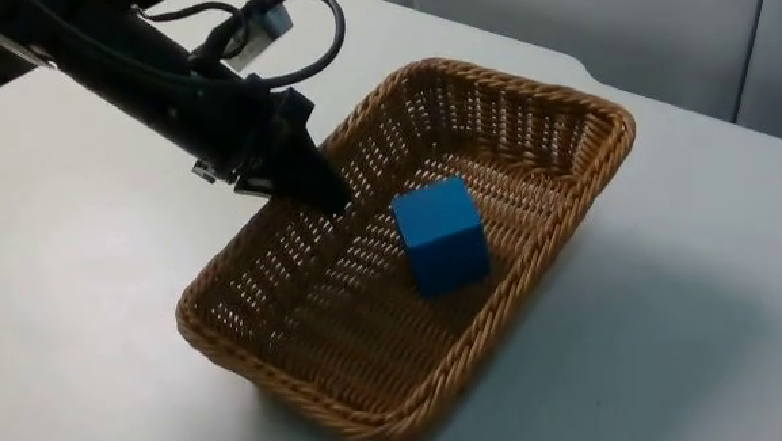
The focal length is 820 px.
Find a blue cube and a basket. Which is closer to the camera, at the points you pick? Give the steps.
Blue cube: at (441, 236), depth ≈ 54.3 cm
Basket: at (380, 421), depth ≈ 44.2 cm
Depths: 44.2 < 54.3
Closer: basket
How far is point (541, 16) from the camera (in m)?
0.889
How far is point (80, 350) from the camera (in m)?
0.589
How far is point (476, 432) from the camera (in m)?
0.503
